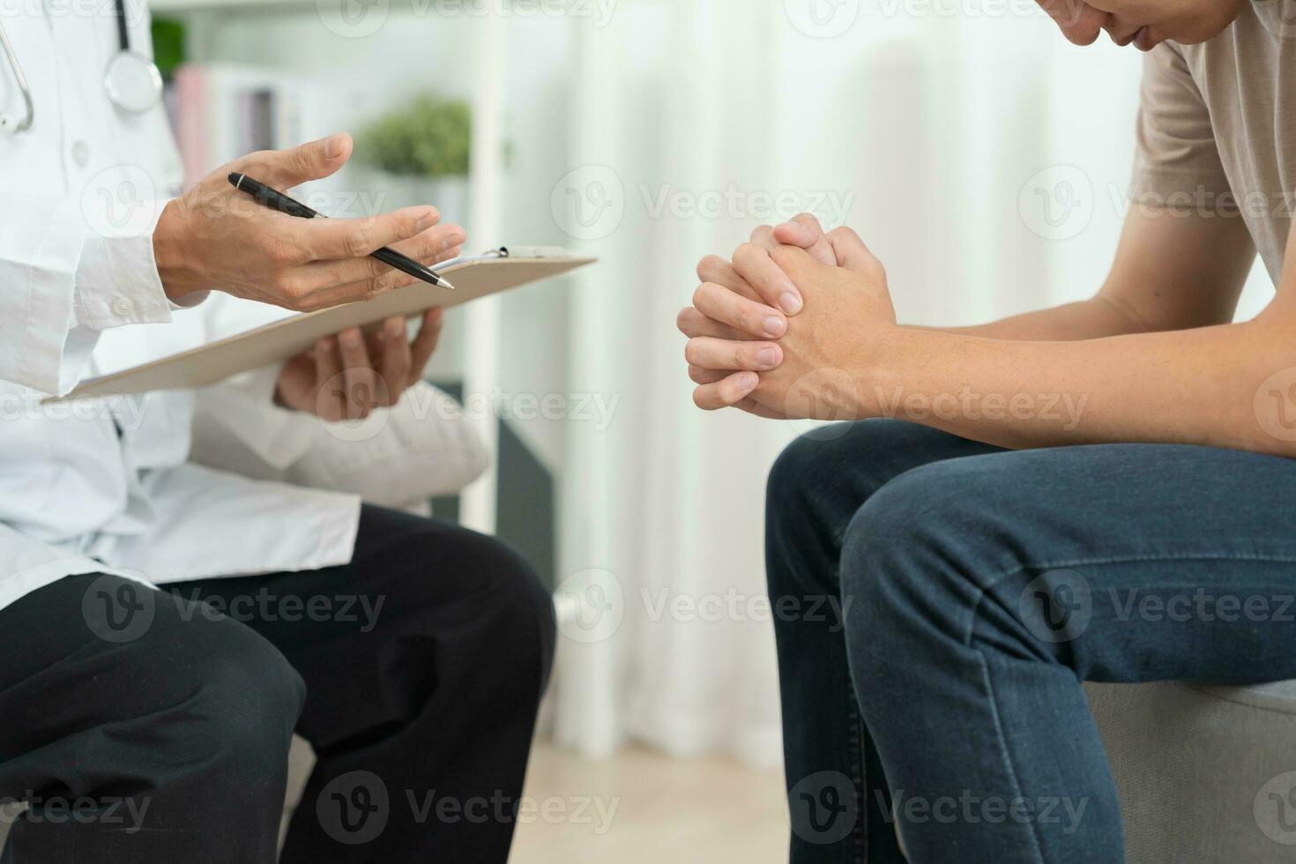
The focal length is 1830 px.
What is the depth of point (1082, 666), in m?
0.89
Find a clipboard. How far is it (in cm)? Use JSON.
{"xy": [328, 323], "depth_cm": 109.4}
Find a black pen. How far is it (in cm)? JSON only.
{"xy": [308, 212], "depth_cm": 95.3}
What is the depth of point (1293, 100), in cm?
98.0
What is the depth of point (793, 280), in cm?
99.7
